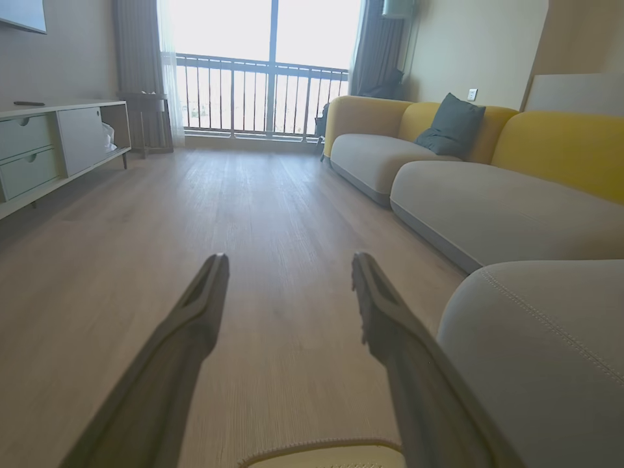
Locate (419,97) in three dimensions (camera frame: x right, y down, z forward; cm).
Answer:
(100.0, -127.8, 295.2)

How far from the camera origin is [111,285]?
1.00 meters

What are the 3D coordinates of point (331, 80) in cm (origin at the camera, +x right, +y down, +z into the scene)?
(21.0, -165.0, 336.0)

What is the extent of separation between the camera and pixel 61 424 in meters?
0.58

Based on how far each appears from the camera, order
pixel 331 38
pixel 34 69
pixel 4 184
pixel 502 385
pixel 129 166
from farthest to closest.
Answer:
pixel 331 38
pixel 129 166
pixel 34 69
pixel 4 184
pixel 502 385

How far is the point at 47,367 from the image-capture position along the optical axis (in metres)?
0.70

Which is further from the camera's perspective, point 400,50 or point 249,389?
point 400,50

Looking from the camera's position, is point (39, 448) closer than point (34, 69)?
Yes

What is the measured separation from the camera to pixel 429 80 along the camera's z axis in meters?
2.78

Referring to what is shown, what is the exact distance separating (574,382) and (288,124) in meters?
3.42

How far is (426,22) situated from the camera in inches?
109.63

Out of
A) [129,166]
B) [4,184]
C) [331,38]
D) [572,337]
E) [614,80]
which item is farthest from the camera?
[331,38]

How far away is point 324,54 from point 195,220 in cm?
256.8

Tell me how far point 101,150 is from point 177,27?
181.7cm

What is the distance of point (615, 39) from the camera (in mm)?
1566

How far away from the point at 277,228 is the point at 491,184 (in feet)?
2.98

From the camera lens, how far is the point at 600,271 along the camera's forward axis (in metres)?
0.58

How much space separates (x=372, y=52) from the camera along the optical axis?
3.18 metres

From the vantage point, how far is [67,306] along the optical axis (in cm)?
89.0

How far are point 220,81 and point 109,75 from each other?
999 mm

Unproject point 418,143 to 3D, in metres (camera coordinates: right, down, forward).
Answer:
(0.708, -0.608, 2.134)

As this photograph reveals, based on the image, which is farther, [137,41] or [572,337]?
[137,41]

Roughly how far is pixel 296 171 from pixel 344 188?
0.52 meters
